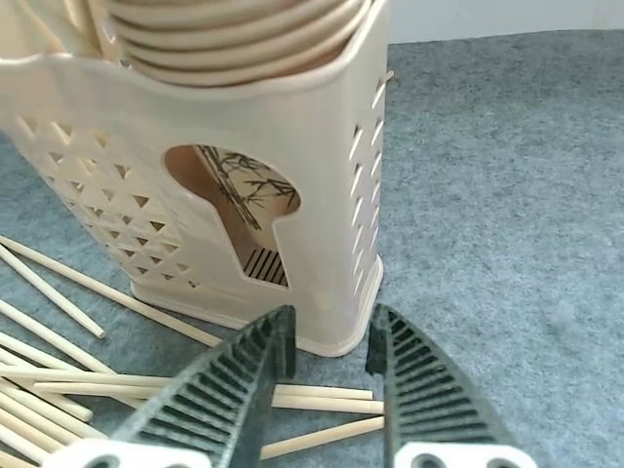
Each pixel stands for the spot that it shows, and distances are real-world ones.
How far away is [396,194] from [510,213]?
0.073 metres

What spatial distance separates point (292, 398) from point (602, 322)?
16.2cm

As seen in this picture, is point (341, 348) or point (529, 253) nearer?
point (341, 348)

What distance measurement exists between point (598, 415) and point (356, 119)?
17.5 centimetres

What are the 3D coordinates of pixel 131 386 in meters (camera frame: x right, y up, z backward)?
(-0.095, -0.075, -0.218)

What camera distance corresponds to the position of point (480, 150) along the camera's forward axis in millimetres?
319

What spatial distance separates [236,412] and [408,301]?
0.167 m

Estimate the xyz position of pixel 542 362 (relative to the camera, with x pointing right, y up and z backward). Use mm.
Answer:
(107, -62, -216)

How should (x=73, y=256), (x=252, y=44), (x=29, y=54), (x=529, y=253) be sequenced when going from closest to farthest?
(x=252, y=44) → (x=29, y=54) → (x=529, y=253) → (x=73, y=256)

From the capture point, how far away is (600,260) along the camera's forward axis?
0.252 metres

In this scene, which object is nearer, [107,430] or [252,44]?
[252,44]

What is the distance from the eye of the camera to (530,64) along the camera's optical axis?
38.4 centimetres

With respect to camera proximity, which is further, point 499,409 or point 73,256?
point 73,256

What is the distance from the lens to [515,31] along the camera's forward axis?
16.44 inches

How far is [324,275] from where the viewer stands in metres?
0.176

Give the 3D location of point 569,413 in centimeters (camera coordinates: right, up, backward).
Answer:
(11.1, -8.1, -19.9)

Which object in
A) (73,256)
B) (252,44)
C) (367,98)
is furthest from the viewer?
(73,256)

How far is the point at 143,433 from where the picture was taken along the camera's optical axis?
0.081m

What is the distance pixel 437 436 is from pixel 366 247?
0.126m

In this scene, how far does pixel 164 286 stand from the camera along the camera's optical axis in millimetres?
235

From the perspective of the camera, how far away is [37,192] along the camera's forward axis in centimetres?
32.7

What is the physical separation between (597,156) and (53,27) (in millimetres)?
323

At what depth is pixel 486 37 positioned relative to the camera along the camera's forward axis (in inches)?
16.53
